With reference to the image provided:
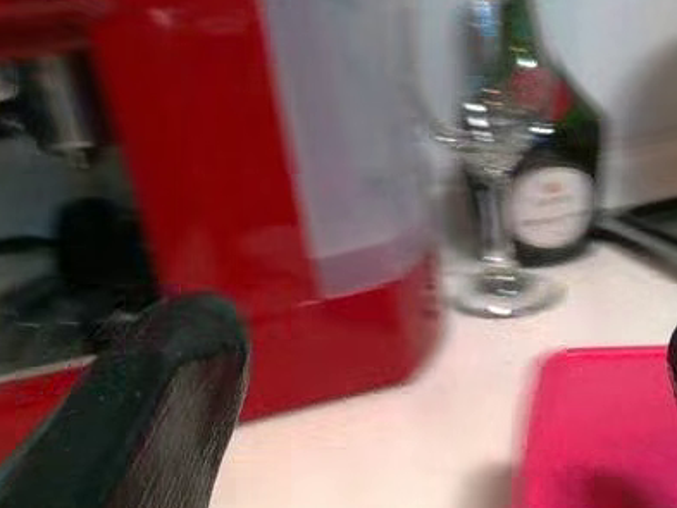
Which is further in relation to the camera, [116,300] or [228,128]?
[116,300]

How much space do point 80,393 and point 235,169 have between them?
232 mm

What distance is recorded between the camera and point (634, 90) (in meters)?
0.54

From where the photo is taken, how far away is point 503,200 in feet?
1.39

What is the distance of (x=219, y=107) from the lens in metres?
0.29

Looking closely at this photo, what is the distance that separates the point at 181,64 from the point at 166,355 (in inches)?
9.05

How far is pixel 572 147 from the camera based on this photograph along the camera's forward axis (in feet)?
1.42

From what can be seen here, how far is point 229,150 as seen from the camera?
0.974ft

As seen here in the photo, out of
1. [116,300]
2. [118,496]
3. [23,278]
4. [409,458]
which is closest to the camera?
[118,496]

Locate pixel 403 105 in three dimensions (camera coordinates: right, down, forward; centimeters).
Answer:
(3.1, -7.1, 33.2)

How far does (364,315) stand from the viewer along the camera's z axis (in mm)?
327

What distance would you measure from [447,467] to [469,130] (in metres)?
0.21

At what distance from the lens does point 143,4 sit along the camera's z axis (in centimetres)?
27.8

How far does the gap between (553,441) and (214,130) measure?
195mm

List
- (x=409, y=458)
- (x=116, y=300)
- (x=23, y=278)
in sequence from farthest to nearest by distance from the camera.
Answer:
(x=23, y=278), (x=116, y=300), (x=409, y=458)

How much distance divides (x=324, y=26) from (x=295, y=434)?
179 millimetres

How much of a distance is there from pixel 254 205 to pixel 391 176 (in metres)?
0.07

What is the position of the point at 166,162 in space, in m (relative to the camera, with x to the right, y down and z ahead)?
(-0.071, -0.038, 0.296)

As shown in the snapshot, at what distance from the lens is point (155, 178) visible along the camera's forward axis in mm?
298

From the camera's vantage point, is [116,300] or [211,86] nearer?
[211,86]

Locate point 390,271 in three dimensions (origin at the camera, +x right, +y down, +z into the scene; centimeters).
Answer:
(2.5, 0.8, 32.8)

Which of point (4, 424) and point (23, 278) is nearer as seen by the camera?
point (4, 424)

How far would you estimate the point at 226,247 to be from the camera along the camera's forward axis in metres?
0.31
